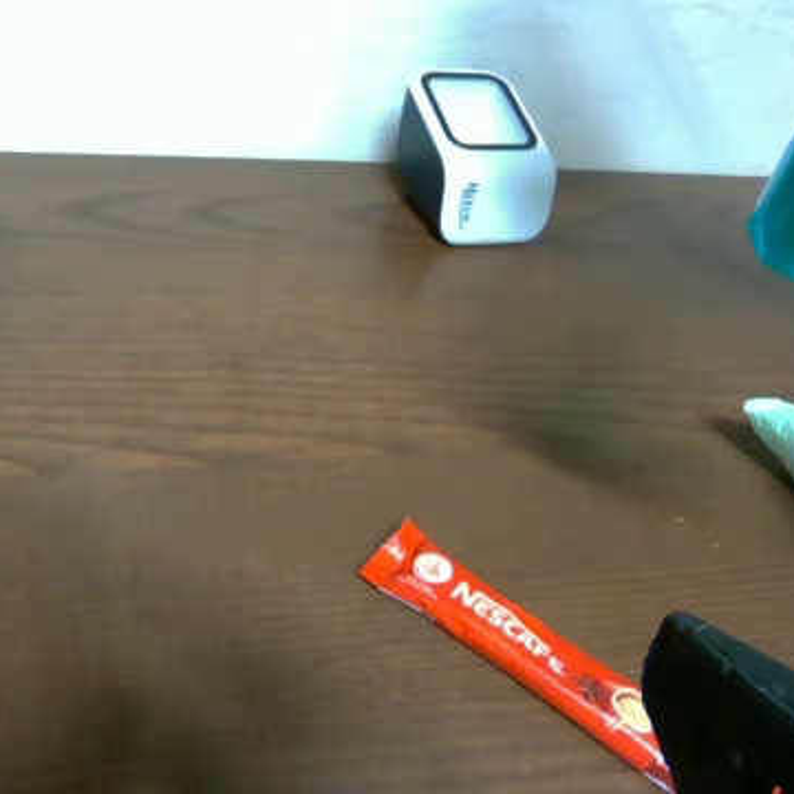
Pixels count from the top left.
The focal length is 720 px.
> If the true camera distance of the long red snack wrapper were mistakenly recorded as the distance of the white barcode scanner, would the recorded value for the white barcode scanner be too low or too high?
too low
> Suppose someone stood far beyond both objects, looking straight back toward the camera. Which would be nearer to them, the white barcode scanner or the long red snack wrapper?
the white barcode scanner
